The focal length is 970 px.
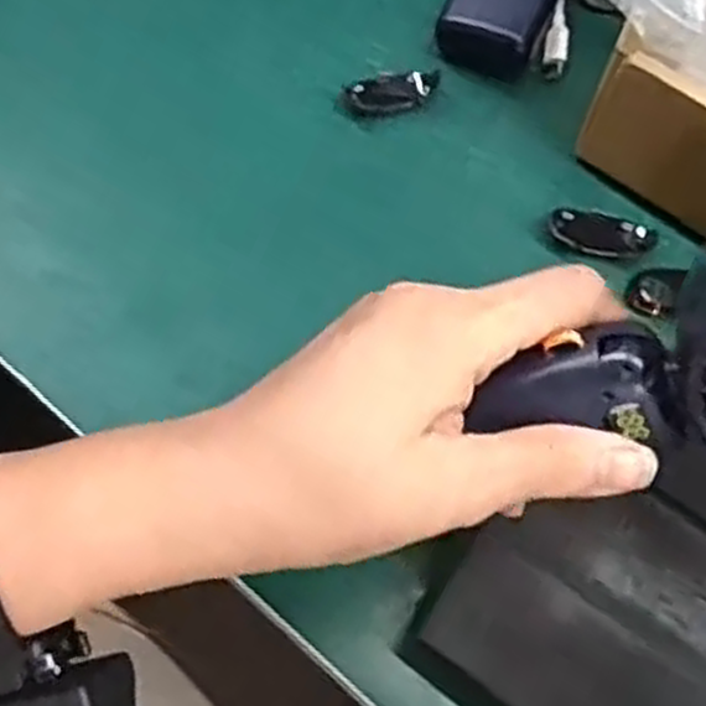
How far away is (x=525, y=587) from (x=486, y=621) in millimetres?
18

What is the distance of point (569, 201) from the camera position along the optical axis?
0.411m

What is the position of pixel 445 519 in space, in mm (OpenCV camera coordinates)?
(23, 42, 256)

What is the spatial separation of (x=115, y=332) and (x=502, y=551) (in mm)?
170

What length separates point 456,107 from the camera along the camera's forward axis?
1.381ft

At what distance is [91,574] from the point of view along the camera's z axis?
0.837 ft

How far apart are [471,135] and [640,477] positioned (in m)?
0.195

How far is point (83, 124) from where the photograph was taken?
16.43 inches

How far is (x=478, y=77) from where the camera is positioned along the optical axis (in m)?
0.428

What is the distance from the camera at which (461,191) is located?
0.409 metres

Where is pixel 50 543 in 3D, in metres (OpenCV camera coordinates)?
(-0.079, 0.049, 0.249)

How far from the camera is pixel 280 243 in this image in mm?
404

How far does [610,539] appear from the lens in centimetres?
34.2

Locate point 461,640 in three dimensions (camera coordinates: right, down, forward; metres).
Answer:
(0.033, 0.090, 0.319)

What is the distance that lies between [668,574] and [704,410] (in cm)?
10.2

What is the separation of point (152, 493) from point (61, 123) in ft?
0.759

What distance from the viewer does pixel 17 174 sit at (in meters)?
0.409

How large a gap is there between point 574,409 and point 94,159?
0.246 m
